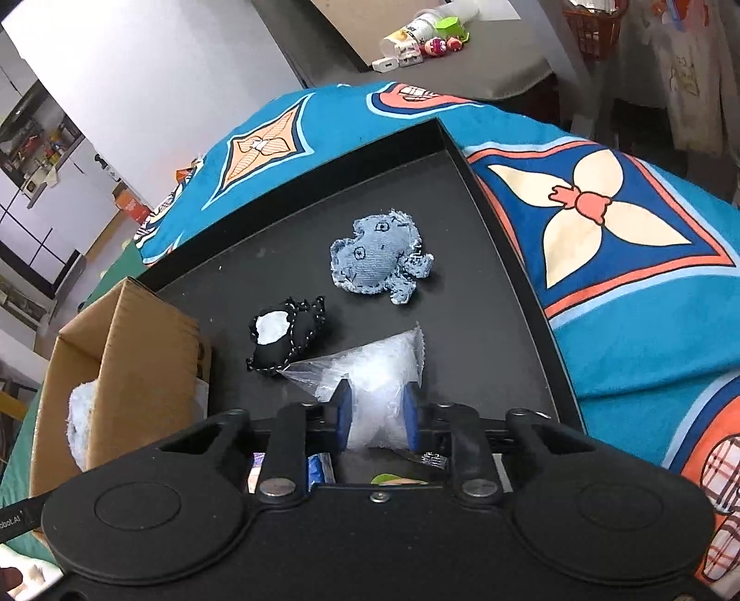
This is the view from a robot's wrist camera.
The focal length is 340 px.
Does this frame include the frayed denim plush?
Yes.

Give the pixel coordinates of a black tray.
(509, 287)

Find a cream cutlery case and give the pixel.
I don't see a cream cutlery case.

Give me the depth of the blue patterned cloth at (648, 324). Reply in plain English.
0.148 m.

The spot at (537, 217) or the spot at (190, 127): which one is nearer the camera? Reply in plain English.
Closer: the spot at (537, 217)

